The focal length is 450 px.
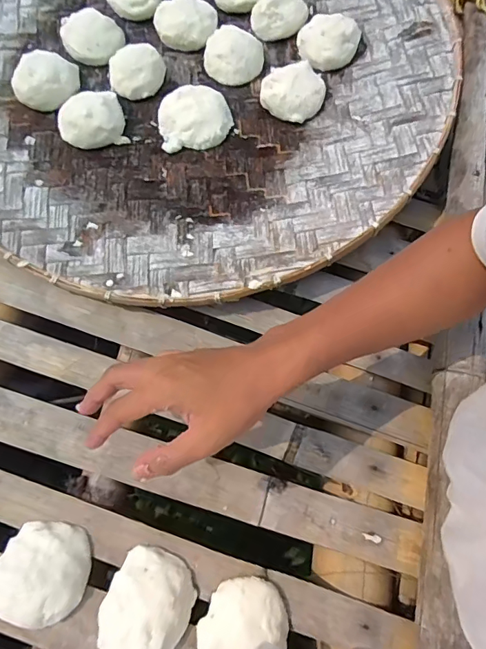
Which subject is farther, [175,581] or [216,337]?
[216,337]

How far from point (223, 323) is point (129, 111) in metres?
0.328

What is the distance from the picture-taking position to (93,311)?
544 mm

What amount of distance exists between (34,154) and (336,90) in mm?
413

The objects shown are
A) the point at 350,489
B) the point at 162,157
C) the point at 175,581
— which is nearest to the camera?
the point at 175,581

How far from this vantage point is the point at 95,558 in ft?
1.547

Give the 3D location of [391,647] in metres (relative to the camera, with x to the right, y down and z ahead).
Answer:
(0.142, 0.303, 0.431)

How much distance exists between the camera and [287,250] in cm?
53.0

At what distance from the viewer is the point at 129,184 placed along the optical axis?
0.587m

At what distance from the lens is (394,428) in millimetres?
491

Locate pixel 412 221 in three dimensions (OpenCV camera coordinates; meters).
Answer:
(0.222, -0.134, 0.567)

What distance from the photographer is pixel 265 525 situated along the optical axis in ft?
1.541

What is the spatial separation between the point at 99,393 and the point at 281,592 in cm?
26.0

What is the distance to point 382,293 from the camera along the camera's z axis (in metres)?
0.349

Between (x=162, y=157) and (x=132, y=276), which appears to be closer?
(x=132, y=276)

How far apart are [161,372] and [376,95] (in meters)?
0.485

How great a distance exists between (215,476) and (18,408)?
0.732ft

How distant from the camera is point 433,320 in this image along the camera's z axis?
35.6cm

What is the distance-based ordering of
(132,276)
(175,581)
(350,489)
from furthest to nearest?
(132,276) > (350,489) > (175,581)

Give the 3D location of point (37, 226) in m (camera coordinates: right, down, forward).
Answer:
(-0.244, -0.119, 0.567)

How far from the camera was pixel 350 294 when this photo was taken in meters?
0.363

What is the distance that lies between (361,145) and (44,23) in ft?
1.634

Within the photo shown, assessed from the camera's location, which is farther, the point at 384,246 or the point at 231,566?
the point at 384,246
